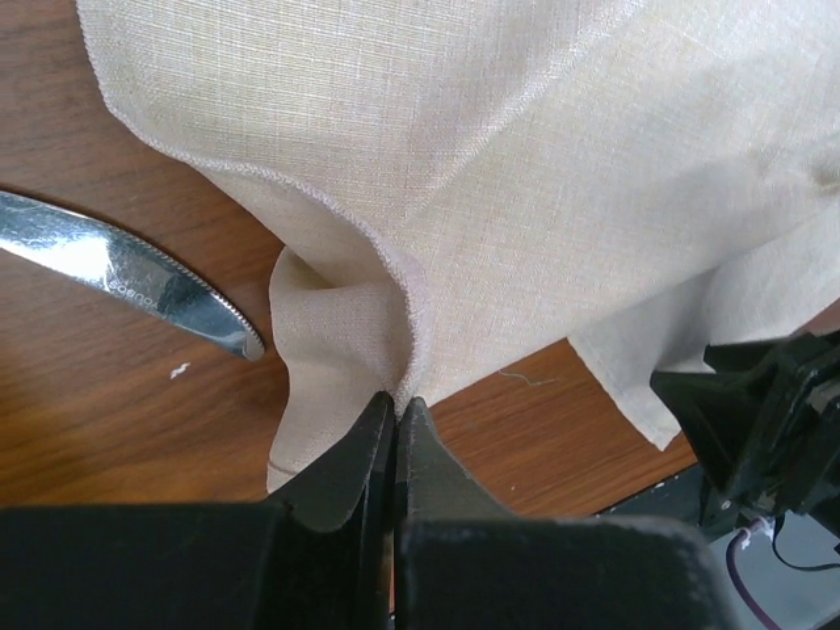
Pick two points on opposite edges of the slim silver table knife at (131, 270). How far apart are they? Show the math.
Physical size ≈ 2.2 cm
Edges: (119, 298), (145, 241)
Size in the image = √((145 - 119)² + (298 - 241)²) = 63 px
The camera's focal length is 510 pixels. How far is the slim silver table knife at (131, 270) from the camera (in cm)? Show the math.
Distance = focal length · physical size / size in the image = 510 · 2.2 / 63 = 17.8 cm
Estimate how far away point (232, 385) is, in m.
0.207
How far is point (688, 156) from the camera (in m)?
0.233
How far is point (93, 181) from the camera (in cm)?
15.5
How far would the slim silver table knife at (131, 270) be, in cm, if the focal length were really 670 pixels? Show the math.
Distance = focal length · physical size / size in the image = 670 · 2.2 / 63 = 23.4 cm
